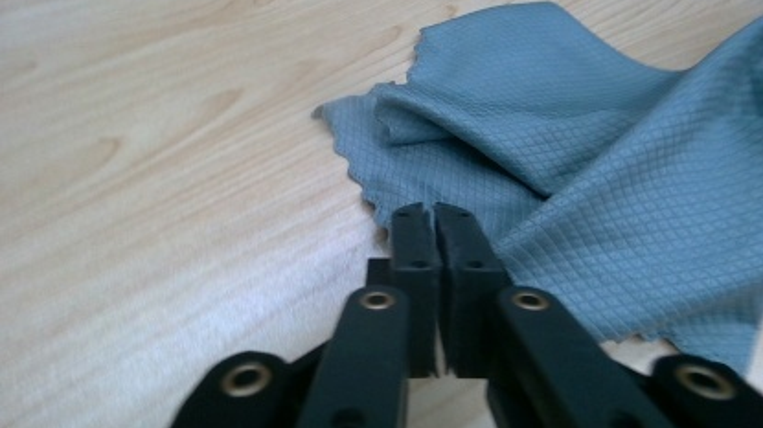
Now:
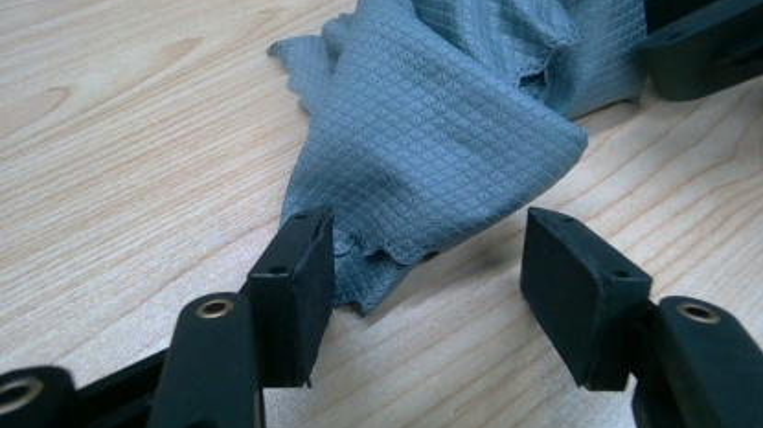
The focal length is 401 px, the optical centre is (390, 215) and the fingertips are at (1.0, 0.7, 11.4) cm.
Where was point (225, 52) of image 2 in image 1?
[266, 106]
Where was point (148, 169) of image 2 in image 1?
[200, 230]
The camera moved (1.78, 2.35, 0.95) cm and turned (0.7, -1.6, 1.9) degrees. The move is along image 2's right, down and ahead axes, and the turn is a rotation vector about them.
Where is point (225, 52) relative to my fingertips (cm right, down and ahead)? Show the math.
Same point in image 1: (266, 106)
Lens distortion: small
With the camera's turn undone = (266, 106) rotated by (-0.7, 1.6, -1.9) degrees = (275, 116)
Shift in y = 116 − 52 = 64 px
Pixels from centre = 116 − 215 = -99 px
Depth = (focal length × move down − pixels from centre × move ahead) ÷ shift = (401 × 2.35 − (-99) × 0.95) ÷ 64 = (942.35 − (-94.05)) ÷ 64 = 1036.4 ÷ 64 = 16.2 cm
Right of the camera = (x − centre x) × depth ÷ focal length = (225 − 390) × 16.2 ÷ 401 = -6.7 cm
Down from the camera = (y − centre y) × depth ÷ focal length = (52 − 215) × 16.2 ÷ 401 = -6.6 cm
From the fingertips = (right, down, depth) − fingertips = (-6.7, -6.6, 16.2) − (1.0, 0.7, 11.4) = (-7.7, -7.3, 4.8) cm
Between the fingers? no
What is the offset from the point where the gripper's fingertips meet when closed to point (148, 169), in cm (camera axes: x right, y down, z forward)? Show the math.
Same point in image 1: (200, 230)
Lens distortion: small
With the camera's turn undone = (200, 230) rotated by (-0.7, 1.6, -1.9) degrees = (214, 241)
Shift in y = 241 − 169 = 72 px
Pixels from centre = 241 − 215 = 26 px
Depth = (focal length × move down − pixels from centre × move ahead) ÷ shift = (401 × 2.35 − 26 × 0.95) ÷ 72 = (942.35 − 24.7) ÷ 72 = 917.65 ÷ 72 = 12.7 cm
Right of the camera = (x − centre x) × depth ÷ focal length = (148 − 390) × 12.7 ÷ 401 = -7.7 cm
Down from the camera = (y − centre y) × depth ÷ focal length = (169 − 215) × 12.7 ÷ 401 = -1.5 cm
From the fingertips = (right, down, depth) − fingertips = (-7.7, -1.5, 12.7) − (1.0, 0.7, 11.4) = (-8.7, -2.2, 1.3) cm
Between the fingers? no
